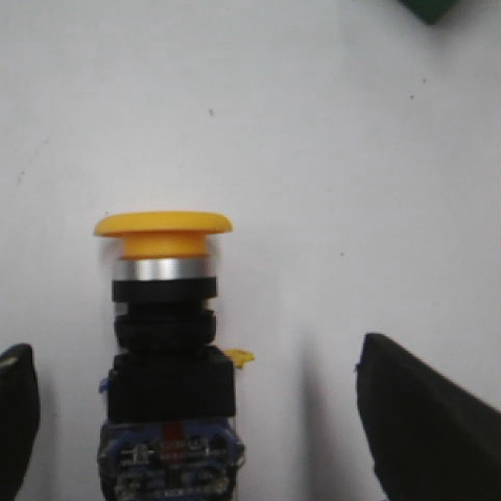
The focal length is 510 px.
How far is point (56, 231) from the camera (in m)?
0.157
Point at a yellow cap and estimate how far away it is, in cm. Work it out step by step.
Location: (153, 235)
Edge pixels: (111, 236), (226, 232)
Apparent size = sqrt((226 - 111)^2 + (236 - 232)^2) = 115 px
True size: about 3.1 cm
Distance from the camera = focal length * true size / apparent size = 510 * 3.1 / 115 = 13.7 cm
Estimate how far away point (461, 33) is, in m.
0.186
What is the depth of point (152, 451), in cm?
12.5
